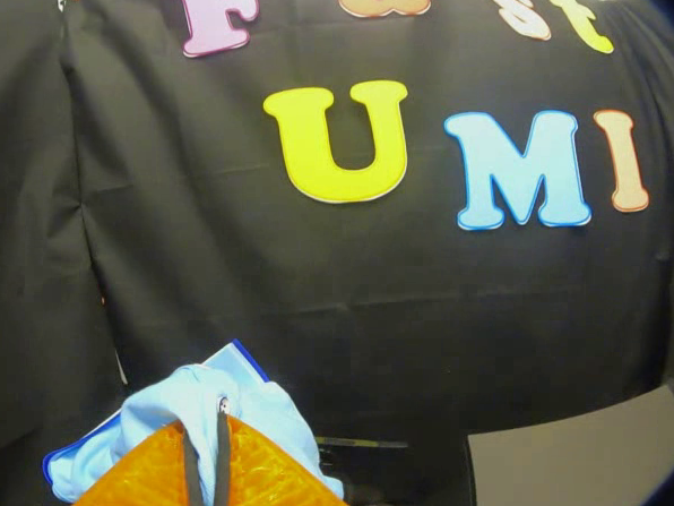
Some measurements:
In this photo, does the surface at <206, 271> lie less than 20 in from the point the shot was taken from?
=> no
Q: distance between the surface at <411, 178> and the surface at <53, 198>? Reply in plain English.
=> About 31.4 in, straight-line.
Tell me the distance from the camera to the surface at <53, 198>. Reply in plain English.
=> The depth is 23.5 in.
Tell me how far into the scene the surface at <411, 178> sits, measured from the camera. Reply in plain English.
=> Somewhere near 31.9 in.
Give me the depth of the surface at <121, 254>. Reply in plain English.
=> Somewhere near 27.8 in.
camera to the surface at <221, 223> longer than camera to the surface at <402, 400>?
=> no
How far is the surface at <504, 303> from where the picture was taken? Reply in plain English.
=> Around 33.7 in.
